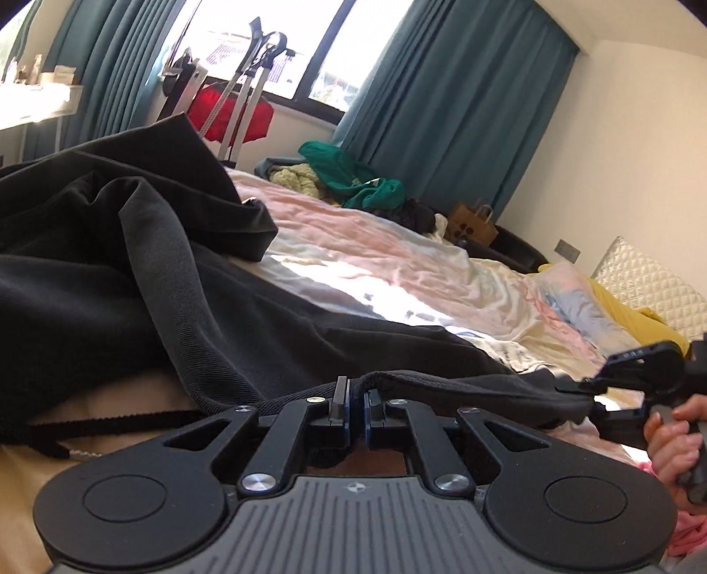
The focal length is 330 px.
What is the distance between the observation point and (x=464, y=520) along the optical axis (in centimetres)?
4.8

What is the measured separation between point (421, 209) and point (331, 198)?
44.8 centimetres

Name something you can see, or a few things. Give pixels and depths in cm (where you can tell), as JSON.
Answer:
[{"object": "paper bag", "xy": [475, 221], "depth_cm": 184.3}, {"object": "metal rack", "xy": [240, 113], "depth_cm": 108.1}, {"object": "black garment", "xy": [133, 265]}, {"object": "quilted pillow", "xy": [641, 283], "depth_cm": 110.7}]

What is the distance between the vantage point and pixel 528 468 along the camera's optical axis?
0.060 m

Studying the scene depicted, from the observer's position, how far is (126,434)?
0.146 m

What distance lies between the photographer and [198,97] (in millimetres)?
1043

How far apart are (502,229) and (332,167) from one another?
1.169 metres

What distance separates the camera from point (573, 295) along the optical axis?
42.34 inches

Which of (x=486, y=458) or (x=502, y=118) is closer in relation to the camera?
(x=486, y=458)

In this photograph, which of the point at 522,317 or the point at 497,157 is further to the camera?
the point at 497,157

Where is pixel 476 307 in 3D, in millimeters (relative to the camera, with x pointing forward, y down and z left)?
(703, -3, -264)

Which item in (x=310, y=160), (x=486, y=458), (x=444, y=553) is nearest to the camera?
(x=444, y=553)

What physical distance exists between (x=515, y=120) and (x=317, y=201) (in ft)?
6.272

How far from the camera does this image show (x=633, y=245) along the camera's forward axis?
1.213 meters

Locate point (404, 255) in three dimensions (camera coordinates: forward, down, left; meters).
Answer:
(0.713, -0.117, -0.102)

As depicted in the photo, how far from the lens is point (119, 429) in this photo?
0.145 metres

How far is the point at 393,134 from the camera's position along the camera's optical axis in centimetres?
168.4

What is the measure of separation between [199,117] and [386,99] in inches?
40.05
